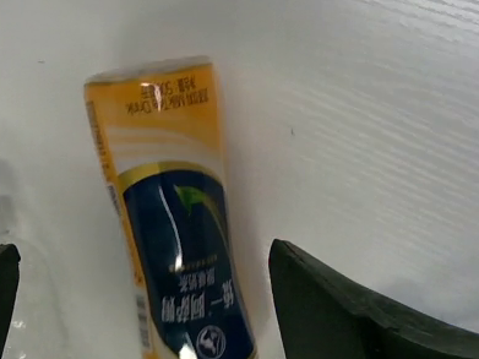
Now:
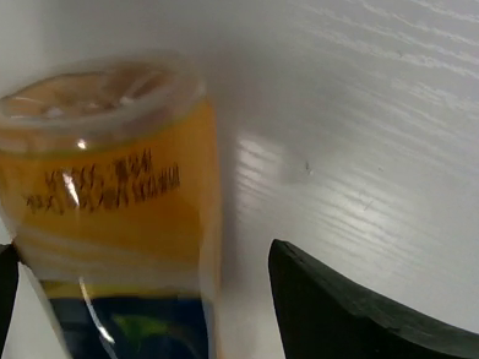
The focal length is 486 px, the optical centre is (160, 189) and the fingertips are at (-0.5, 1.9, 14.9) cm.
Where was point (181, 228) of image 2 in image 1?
[210, 127]
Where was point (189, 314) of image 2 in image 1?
[217, 195]
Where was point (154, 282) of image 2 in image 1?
[197, 161]
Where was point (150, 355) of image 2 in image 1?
[196, 222]
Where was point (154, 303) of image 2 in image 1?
[198, 176]
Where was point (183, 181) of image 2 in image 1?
[210, 101]
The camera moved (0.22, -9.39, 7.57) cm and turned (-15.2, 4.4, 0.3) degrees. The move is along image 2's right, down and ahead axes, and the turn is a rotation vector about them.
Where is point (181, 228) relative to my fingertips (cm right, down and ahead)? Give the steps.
In image 1: (210, 127)
Lens distortion: small
With the camera's turn undone = (210, 127) rotated by (15.2, -4.4, -0.3) degrees = (174, -12)
Shift in y = -12 - 228 = -240 px
Pixels from centre = -12 - 189 = -201 px
Depth = (focal length * move down - pixels from centre * move ahead) / shift = (486 * (-9.39) - (-201) * 7.57) / (-240) = (-4563.54 - (-1521.57)) / (-240) = -3041.97 / (-240) = 12.7 cm
Right of the camera = (x - centre x) * depth / focal length = (181 - 160) * 12.7 / 486 = 0.5 cm
Down from the camera = (y - centre y) * depth / focal length = (228 - 189) * 12.7 / 486 = 1.0 cm
From the fingertips = (right, down, depth) - fingertips = (0.5, 1.0, 12.7) - (-0.5, 1.9, 14.9) = (1.0, -0.9, -2.2) cm
If I closed now, would that point be between the fingertips? no
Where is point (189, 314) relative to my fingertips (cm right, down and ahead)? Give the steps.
In image 1: (217, 195)
Lens distortion: small
With the camera's turn undone = (217, 195) rotated by (15.2, -4.4, -0.3) degrees = (180, 63)
Shift in y = 63 - 314 = -251 px
Pixels from centre = 63 - 189 = -126 px
Depth = (focal length * move down - pixels from centre * move ahead) / shift = (486 * (-9.39) - (-126) * 7.57) / (-251) = (-4563.54 - (-953.82)) / (-251) = -3609.72 / (-251) = 14.4 cm
Right of the camera = (x - centre x) * depth / focal length = (189 - 160) * 14.4 / 486 = 0.9 cm
Down from the camera = (y - centre y) * depth / focal length = (314 - 189) * 14.4 / 486 = 3.7 cm
From the fingertips = (right, down, depth) - fingertips = (0.9, 3.7, 14.4) - (-0.5, 1.9, 14.9) = (1.4, 1.8, -0.5) cm
If I closed now, would that point be between the fingertips? yes
